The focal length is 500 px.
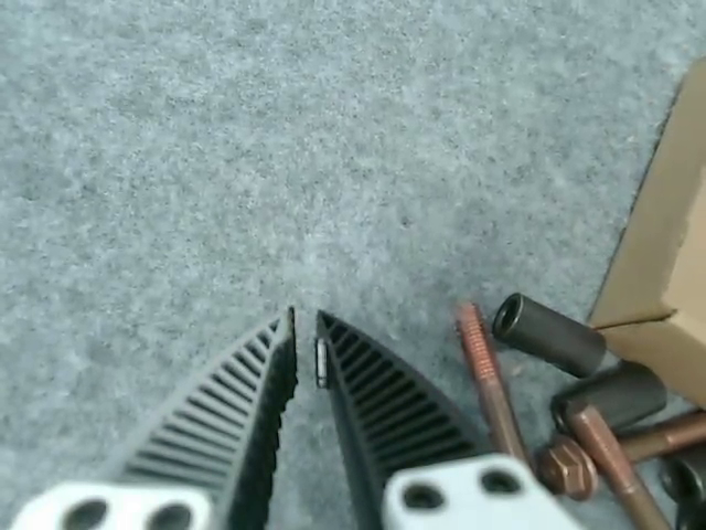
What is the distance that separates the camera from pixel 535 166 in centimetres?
20.1

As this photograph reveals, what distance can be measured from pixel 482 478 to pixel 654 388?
0.118 metres

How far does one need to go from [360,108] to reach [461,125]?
42mm

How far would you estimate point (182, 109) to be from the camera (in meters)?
0.183

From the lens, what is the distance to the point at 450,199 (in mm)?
190

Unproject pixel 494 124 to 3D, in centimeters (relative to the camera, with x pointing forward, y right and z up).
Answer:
(20.4, 5.8, 6.0)

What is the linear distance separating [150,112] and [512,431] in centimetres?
16.5

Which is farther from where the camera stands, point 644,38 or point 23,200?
point 644,38

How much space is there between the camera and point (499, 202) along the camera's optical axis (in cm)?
19.2

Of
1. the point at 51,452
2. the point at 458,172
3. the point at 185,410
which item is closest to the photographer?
the point at 185,410

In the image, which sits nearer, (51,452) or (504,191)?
(51,452)

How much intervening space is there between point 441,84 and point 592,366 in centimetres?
12.3

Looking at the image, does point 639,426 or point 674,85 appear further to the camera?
point 674,85

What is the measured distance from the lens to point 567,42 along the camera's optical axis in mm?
224

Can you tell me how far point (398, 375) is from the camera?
102mm

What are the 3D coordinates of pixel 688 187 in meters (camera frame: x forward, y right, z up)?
(0.173, 0.116, 0.029)

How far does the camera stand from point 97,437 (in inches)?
5.73

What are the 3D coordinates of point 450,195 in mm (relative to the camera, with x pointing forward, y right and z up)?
(190, 37, 29)

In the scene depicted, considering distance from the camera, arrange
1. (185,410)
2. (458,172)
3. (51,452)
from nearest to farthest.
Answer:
(185,410)
(51,452)
(458,172)

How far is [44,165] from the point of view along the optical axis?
0.169 meters

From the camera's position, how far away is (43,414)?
0.476 ft

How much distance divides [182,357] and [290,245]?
0.051m

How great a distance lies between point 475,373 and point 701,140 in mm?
122
